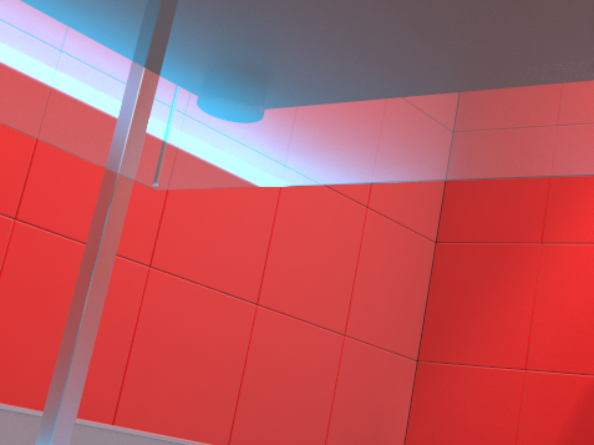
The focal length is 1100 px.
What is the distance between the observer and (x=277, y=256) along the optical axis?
12.7 feet

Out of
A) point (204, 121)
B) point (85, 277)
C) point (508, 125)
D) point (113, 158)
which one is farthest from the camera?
point (85, 277)

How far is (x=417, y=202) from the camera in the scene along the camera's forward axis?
4.53m

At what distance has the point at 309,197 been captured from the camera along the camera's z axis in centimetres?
400

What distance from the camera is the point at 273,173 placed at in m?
1.05

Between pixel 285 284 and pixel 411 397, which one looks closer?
pixel 285 284

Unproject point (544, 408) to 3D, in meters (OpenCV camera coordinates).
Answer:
(0.92, 0.69, 4.09)

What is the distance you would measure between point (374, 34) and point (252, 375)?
316cm

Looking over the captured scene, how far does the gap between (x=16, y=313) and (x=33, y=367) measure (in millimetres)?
158

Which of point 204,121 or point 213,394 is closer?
point 204,121

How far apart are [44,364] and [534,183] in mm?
2143

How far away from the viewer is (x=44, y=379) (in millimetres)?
3143

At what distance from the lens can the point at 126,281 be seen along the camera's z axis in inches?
132

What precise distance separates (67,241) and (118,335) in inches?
13.3

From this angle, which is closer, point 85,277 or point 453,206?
point 85,277

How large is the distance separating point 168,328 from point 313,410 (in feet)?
2.55

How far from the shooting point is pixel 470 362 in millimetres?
4357

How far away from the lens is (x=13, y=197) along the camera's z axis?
306cm

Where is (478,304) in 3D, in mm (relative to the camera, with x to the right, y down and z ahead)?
(728, 330, 4405)

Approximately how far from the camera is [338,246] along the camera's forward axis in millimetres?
4125

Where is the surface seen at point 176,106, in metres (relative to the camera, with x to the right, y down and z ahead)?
(-0.10, -0.09, 0.91)

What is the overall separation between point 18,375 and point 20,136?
64 cm

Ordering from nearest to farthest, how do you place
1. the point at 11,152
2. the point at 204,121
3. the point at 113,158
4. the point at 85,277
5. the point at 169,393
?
the point at 204,121 → the point at 113,158 → the point at 85,277 → the point at 11,152 → the point at 169,393
